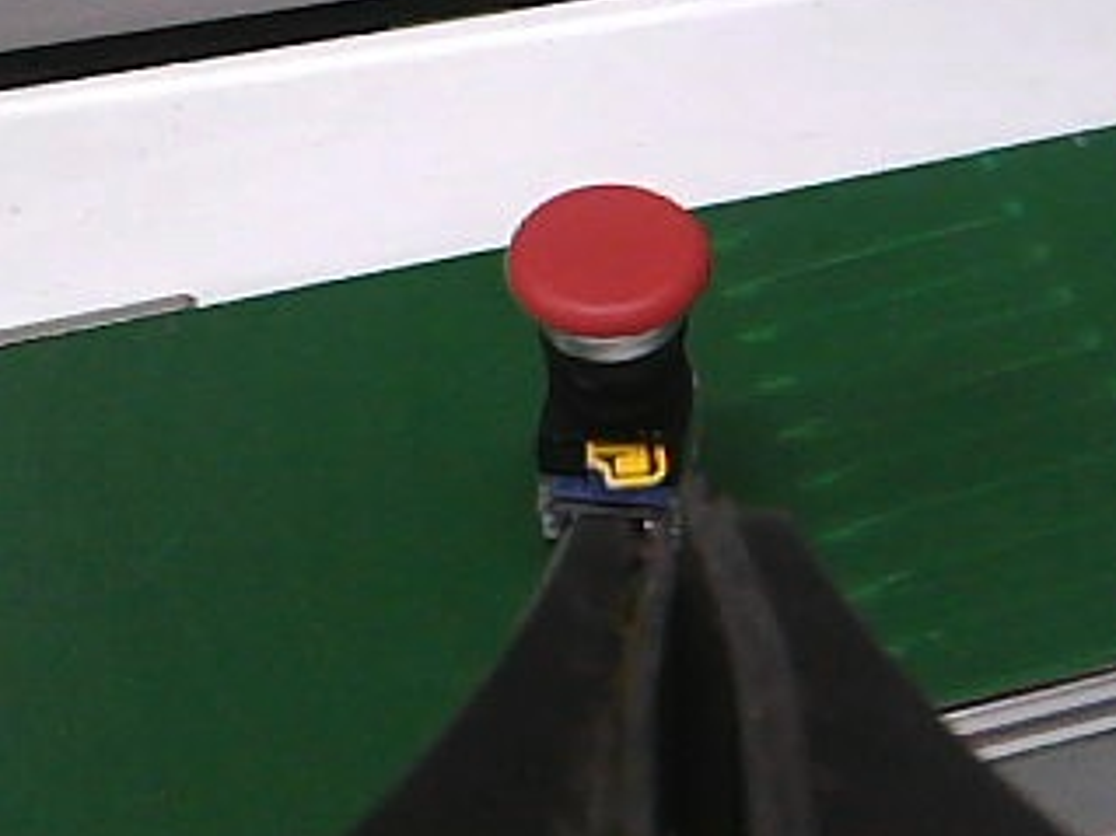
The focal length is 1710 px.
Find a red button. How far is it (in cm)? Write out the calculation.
Pixel: (606, 264)
Edge pixels: (509, 262), (708, 262)
Apparent size = 708 - 509 = 199 px
True size ≈ 3.7 cm
Depth = focal length * true size / apparent size = 1710 * 3.7 / 199 = 31.8 cm
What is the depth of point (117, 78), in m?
0.581
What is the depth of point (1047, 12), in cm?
59.3
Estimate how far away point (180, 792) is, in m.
0.326
